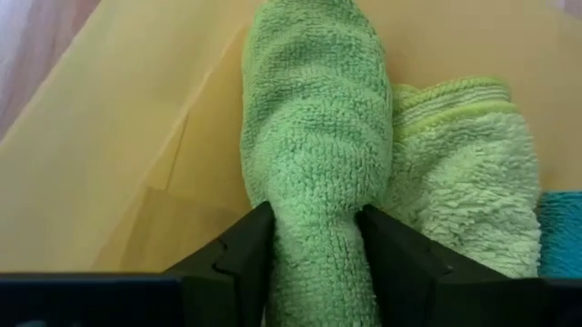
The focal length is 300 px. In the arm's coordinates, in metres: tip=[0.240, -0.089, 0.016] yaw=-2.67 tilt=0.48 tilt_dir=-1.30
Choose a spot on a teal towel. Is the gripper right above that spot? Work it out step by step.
Teal towel: at (563, 237)
Going straight down, the gripper lands at: (320, 217)
Offset right in the picture ~ 0.114 m
Offset up in the picture ~ -0.010 m
Picture right, in the arm's axes = (cos(yaw), sin(yaw)) = (cos(-2.67), sin(-2.67)) = (-0.891, -0.454)
Picture up, in the arm's axes = (-sin(yaw), cos(yaw)) = (0.454, -0.891)
Move = offset right * picture right + offset up * picture up = 0.114 * (-0.891, -0.454) + (-0.010) * (0.454, -0.891) = (-0.106, -0.043) m
Target = tip + move = (0.240, -0.089) + (-0.106, -0.043) = (0.134, -0.132) m
Distance to move = sqrt((-0.106)**2 + (-0.043)**2) = 0.114 m
Lined up (within 0.02 m)? 0.114 >= 0.02, so no
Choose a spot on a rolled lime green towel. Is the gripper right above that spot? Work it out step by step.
Rolled lime green towel: at (313, 136)
Going straight down, the gripper lands at: (320, 217)
Offset right in the picture ~ -0.004 m
Offset up in the picture ~ 0.027 m
Picture right, in the arm's axes = (cos(yaw), sin(yaw)) = (cos(-2.67), sin(-2.67)) = (-0.891, -0.454)
Picture up, in the arm's axes = (-sin(yaw), cos(yaw)) = (0.454, -0.891)
Move = offset right * picture right + offset up * picture up = -0.004 * (-0.891, -0.454) + 0.027 * (0.454, -0.891) = (0.016, -0.022) m
Target = tip + move = (0.240, -0.089) + (0.016, -0.022) = (0.256, -0.111) m
Distance to move = sqrt(0.016**2 + (-0.022)**2) = 0.027 m
Lined up (within 0.02 m)? 0.027 >= 0.02, so no
